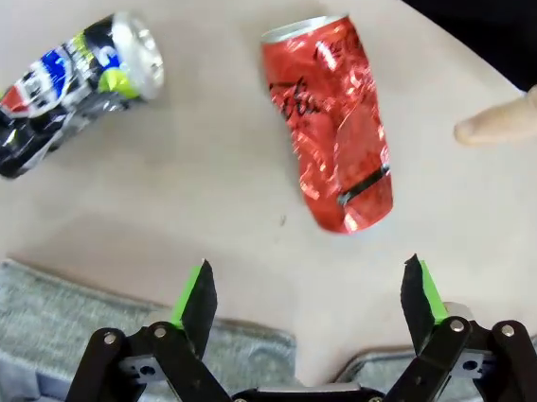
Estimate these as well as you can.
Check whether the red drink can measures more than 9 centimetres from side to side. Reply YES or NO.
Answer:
NO
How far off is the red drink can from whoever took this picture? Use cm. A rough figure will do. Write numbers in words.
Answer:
eighteen centimetres
